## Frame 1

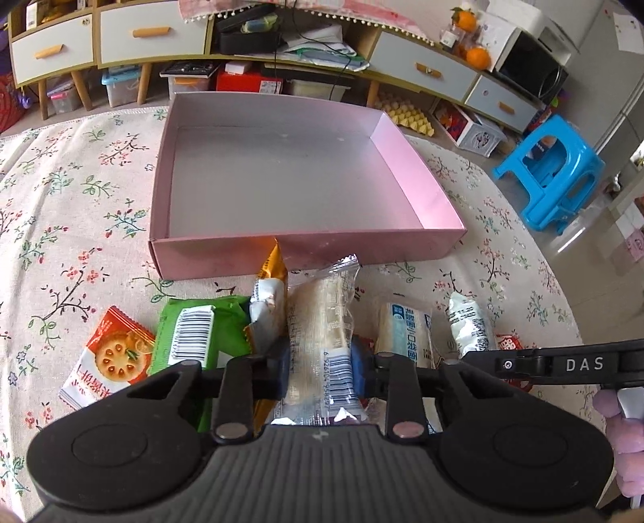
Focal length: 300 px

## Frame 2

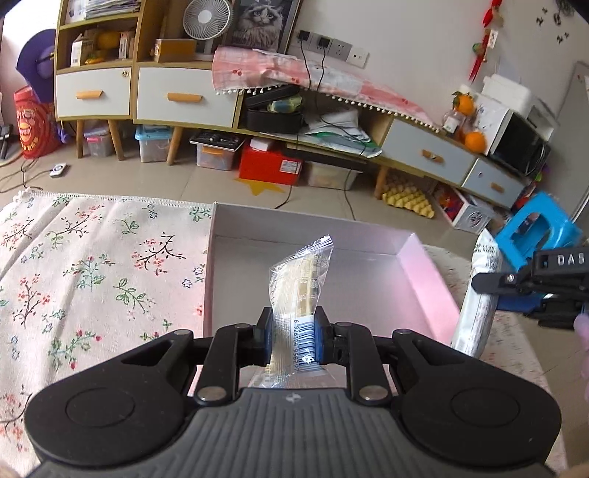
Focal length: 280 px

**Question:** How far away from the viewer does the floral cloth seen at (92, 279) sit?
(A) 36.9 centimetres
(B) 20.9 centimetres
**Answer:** B

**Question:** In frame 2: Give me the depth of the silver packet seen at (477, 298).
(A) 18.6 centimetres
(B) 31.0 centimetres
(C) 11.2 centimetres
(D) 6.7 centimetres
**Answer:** A

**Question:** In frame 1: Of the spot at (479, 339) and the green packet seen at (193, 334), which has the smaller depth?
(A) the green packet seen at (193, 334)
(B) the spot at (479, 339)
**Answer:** A

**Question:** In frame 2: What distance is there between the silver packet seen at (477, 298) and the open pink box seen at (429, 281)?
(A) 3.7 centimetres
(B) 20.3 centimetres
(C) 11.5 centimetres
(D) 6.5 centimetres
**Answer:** C

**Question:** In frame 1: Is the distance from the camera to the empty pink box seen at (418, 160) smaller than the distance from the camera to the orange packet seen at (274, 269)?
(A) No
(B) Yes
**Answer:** A

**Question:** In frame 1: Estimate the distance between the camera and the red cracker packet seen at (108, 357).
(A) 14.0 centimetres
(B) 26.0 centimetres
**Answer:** A

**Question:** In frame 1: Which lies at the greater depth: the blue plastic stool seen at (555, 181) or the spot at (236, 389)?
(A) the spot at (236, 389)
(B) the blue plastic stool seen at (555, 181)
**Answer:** B

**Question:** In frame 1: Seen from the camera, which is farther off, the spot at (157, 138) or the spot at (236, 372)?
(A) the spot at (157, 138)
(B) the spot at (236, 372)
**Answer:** A

